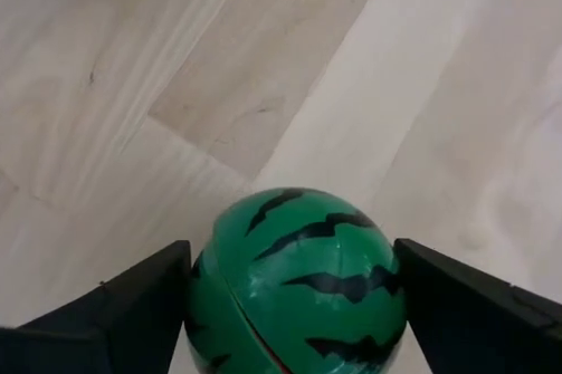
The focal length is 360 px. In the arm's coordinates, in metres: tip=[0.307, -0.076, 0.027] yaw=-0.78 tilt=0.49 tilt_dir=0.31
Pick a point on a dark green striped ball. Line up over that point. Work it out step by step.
Dark green striped ball: at (295, 286)
Where the gripper would land: (291, 254)
Error right in the picture ≈ -0.010 m
Error up in the picture ≈ -0.004 m
Picture right, in the arm's axes = (cos(yaw), sin(yaw)) = (cos(-0.78), sin(-0.78)) = (0.711, -0.703)
Picture up, in the arm's axes = (-sin(yaw), cos(yaw)) = (0.703, 0.711)
Move = error right × picture right + error up × picture up = -0.010 × (0.711, -0.703) + (-0.004) × (0.703, 0.711) = (-0.010, 0.004) m
Target = tip + move = (0.307, -0.076) + (-0.010, 0.004) = (0.297, -0.072) m
Distance to move = √((-0.010)² + 0.004²) = 0.011 m
Lined up before moving (within 0.02 m)? 0.011 < 0.02, so yes
